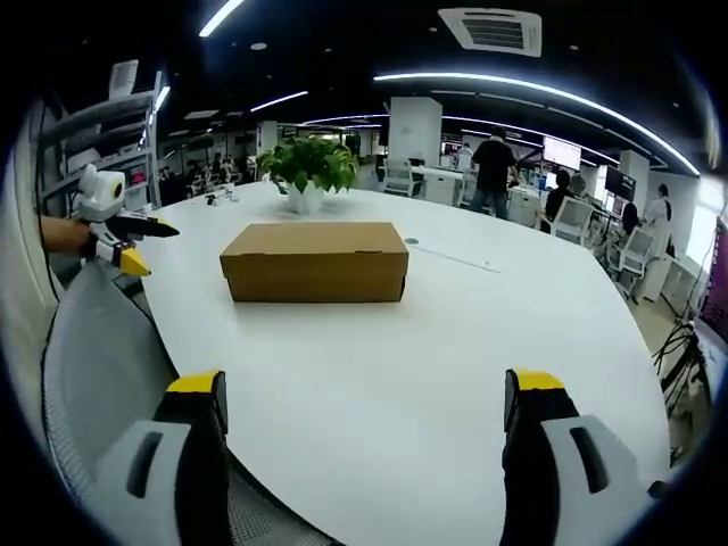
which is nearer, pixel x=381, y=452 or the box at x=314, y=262 pixel x=381, y=452
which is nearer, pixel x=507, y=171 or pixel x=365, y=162 pixel x=507, y=171
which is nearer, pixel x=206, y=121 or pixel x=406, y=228 pixel x=406, y=228
